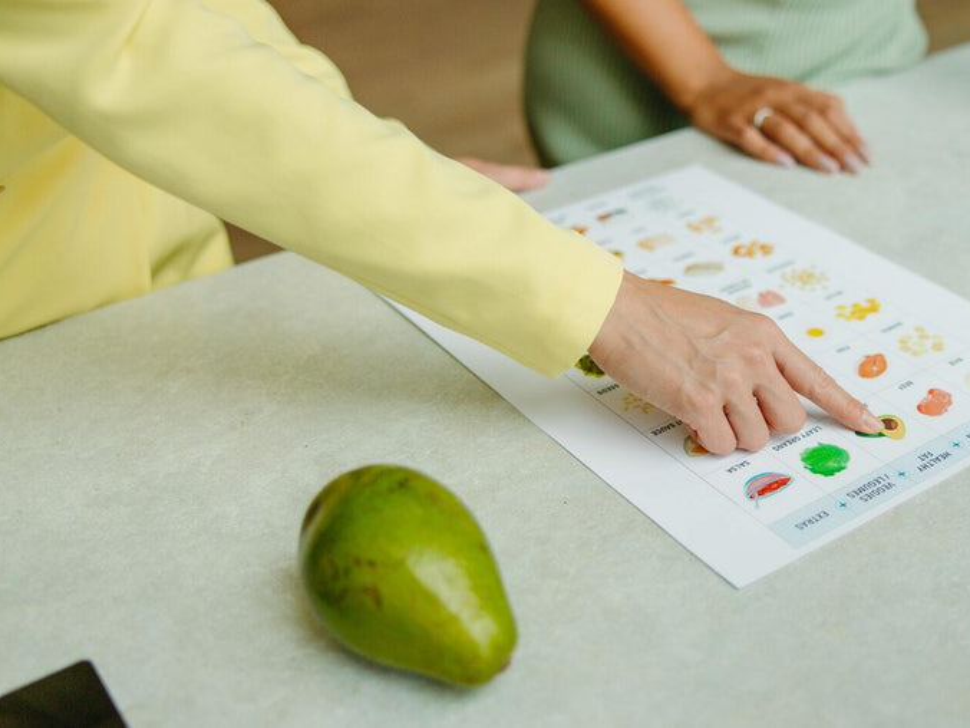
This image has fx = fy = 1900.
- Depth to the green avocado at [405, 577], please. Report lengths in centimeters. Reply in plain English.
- From where the picture was taken, the green avocado at [405, 577] is about 71.4 cm away.
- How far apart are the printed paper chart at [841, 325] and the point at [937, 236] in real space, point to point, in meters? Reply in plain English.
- distance from the printed paper chart at [841, 325] to the point at [937, 236] is roughly 0.119 m
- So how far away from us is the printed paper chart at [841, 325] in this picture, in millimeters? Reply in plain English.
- The printed paper chart at [841, 325] appears at a camera distance of 947 mm.
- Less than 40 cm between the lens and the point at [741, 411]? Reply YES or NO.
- NO
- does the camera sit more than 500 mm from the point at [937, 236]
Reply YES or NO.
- YES
